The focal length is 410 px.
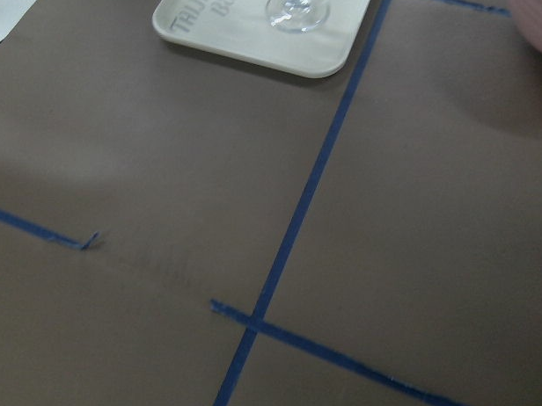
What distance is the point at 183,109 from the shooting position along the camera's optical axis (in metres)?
0.412

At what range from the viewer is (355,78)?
40.9 centimetres

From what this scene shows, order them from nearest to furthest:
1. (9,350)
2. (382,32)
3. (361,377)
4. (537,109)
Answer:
(361,377)
(9,350)
(537,109)
(382,32)

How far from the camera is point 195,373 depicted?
0.315 m

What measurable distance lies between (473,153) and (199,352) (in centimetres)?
29.3

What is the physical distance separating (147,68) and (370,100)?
23.5 centimetres

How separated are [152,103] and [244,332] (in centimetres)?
24.6

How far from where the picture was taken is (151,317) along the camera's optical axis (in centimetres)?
33.4

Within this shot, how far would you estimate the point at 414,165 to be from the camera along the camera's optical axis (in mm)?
368

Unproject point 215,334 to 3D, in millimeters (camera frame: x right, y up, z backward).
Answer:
(-44, -105, -325)

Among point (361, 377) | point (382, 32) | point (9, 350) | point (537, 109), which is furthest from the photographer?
point (382, 32)

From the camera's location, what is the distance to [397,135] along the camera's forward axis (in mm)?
381

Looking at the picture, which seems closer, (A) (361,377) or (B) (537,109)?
(A) (361,377)

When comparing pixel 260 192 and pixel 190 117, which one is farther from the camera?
pixel 190 117

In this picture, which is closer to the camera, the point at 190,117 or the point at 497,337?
the point at 497,337

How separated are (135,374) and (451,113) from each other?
0.358 meters

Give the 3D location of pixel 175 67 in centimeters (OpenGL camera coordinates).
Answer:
(-10.1, 14.3, -43.3)

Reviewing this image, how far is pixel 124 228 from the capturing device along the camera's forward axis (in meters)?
0.366

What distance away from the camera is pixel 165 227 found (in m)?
0.364

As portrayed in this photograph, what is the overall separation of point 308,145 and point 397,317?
0.558 feet

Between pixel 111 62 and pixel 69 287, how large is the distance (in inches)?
9.54

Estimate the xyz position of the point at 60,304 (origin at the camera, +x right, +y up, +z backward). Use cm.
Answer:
(-17.7, -8.6, -34.5)

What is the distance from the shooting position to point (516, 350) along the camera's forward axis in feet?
0.995
